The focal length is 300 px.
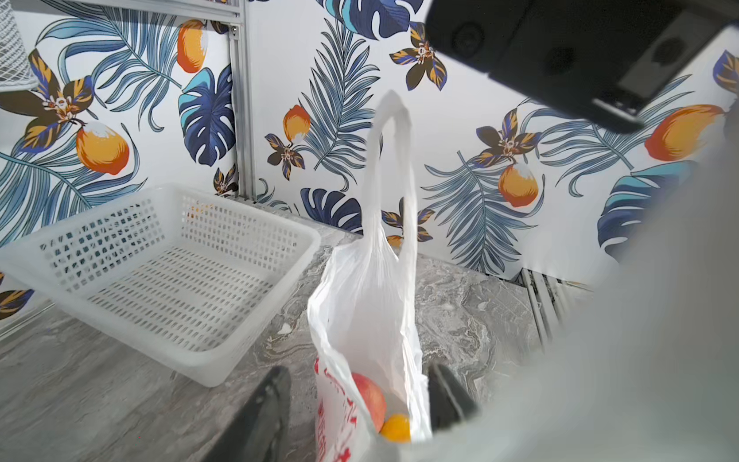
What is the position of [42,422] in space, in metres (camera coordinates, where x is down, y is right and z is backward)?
(0.189, -0.345, -0.315)

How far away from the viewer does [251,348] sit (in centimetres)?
42.4

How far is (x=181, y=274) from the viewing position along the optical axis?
0.51 metres

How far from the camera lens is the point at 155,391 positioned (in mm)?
359

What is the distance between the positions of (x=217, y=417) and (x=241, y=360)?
0.07 m

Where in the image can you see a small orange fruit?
[395, 426]

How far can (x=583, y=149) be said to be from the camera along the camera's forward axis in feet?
1.82

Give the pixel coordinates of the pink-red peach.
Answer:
(370, 400)

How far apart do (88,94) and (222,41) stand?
0.30 m

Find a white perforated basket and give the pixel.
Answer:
(162, 275)

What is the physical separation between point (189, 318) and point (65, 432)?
16.0 cm

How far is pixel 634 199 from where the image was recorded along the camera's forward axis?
0.57m

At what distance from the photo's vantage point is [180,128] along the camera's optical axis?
0.58m

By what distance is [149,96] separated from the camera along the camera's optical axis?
498mm

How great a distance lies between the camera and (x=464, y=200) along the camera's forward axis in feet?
2.19

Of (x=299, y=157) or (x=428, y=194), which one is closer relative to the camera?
(x=428, y=194)

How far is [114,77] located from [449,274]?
26.55 inches

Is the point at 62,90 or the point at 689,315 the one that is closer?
the point at 689,315

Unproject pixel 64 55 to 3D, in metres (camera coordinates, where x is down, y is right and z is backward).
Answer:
(-0.219, -0.407, -0.371)

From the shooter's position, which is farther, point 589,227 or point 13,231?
point 589,227
